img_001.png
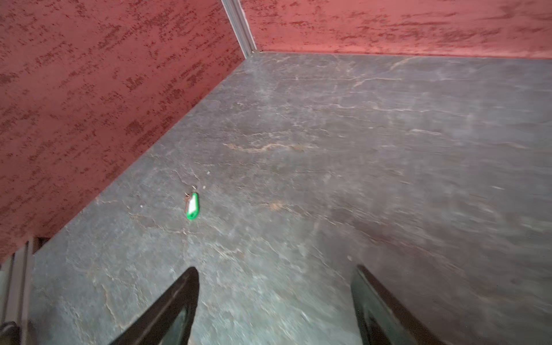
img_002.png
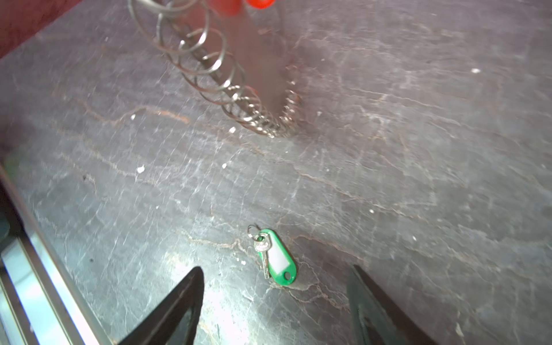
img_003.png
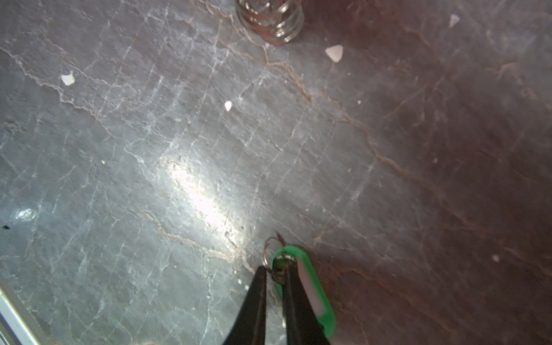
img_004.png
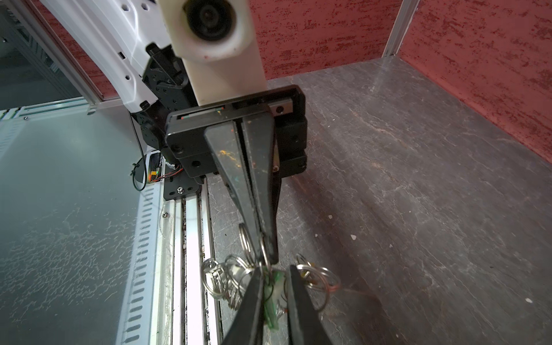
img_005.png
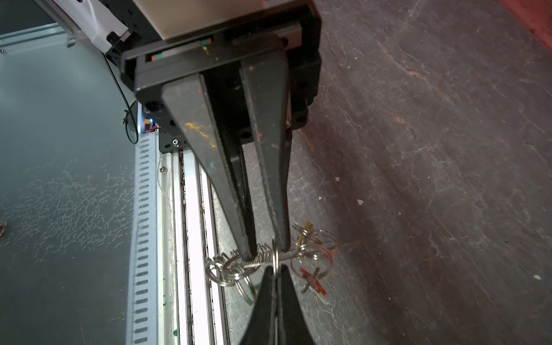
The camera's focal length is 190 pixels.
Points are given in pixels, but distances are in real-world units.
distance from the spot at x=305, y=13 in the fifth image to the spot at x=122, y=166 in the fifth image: 398 mm
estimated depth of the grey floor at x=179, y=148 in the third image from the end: 111 mm
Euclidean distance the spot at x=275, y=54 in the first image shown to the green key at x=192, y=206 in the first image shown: 426 mm
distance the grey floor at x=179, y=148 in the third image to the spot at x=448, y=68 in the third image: 147 mm
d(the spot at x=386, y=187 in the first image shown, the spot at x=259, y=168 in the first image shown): 178 mm
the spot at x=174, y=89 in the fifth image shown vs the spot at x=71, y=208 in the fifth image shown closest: The spot at x=174, y=89 in the fifth image shown
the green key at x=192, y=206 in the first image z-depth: 317 mm
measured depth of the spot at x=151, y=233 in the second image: 198 mm
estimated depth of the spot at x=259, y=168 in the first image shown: 313 mm
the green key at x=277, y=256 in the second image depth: 174 mm
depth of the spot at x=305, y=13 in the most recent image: 95 mm
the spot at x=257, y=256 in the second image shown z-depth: 178 mm
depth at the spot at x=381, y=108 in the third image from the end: 100 mm
